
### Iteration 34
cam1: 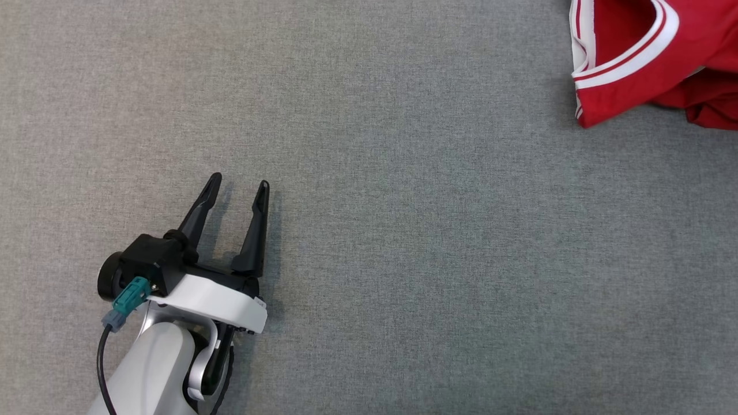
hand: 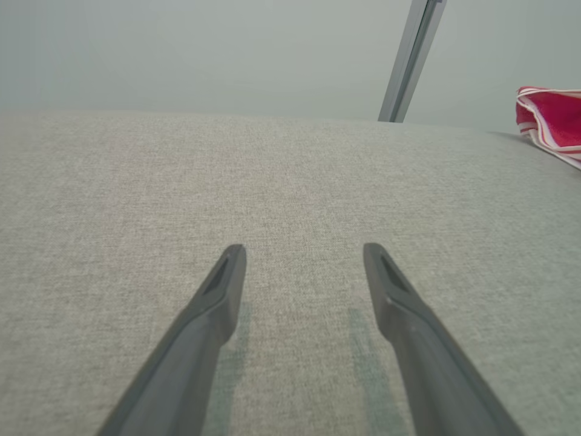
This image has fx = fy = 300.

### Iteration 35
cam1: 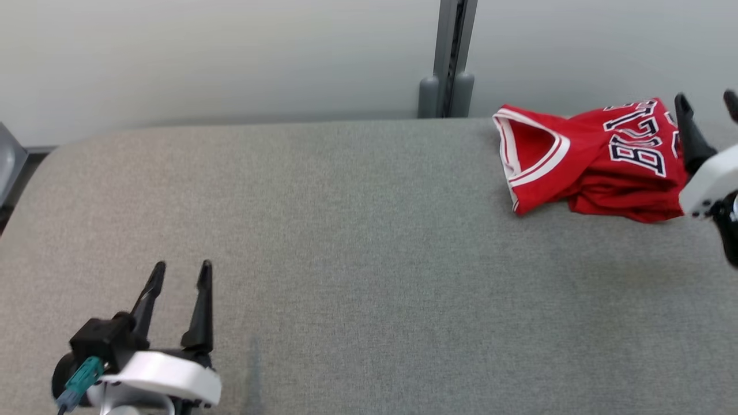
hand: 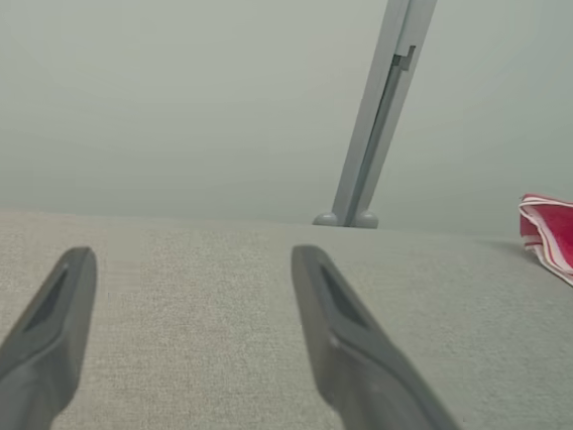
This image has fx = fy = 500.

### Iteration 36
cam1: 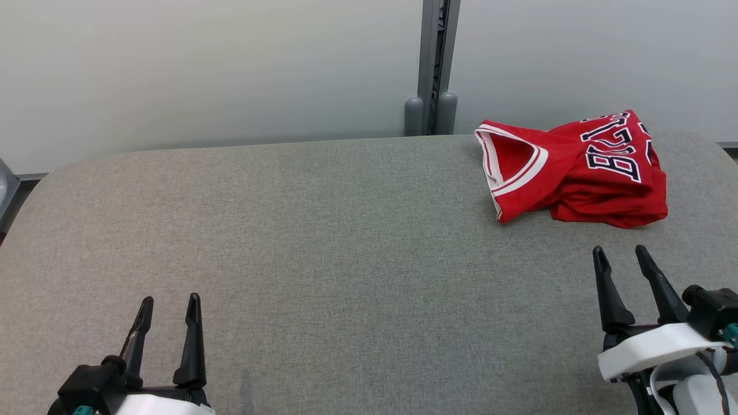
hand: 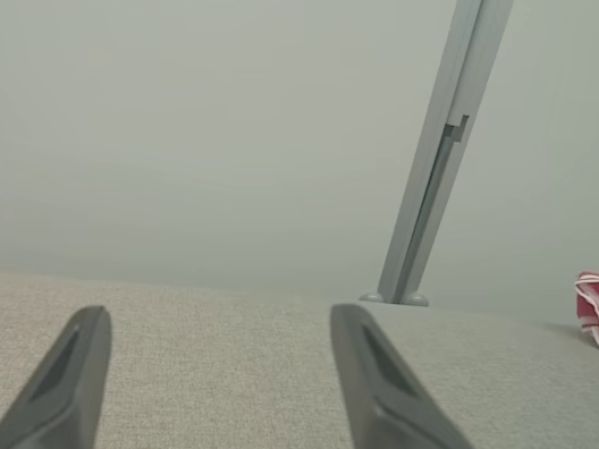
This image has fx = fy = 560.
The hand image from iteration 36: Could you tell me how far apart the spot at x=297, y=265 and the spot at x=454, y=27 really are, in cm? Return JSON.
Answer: {"answer_cm": 35.7}
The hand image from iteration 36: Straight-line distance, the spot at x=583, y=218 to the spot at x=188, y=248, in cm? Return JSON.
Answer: {"answer_cm": 55.8}
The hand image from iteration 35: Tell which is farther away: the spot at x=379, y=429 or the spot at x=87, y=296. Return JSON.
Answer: {"answer": "spot at x=87, y=296"}
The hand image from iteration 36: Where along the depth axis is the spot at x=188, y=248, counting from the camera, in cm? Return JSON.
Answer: {"answer_cm": 74.5}
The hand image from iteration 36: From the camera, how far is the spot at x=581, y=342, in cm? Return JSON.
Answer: {"answer_cm": 49.6}
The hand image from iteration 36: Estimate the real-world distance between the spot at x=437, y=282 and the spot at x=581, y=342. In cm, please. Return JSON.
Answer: {"answer_cm": 35.7}
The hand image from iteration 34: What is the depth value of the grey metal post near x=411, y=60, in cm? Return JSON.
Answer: {"answer_cm": 55.2}
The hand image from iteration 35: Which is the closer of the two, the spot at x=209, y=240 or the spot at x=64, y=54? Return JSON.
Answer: {"answer": "spot at x=209, y=240"}
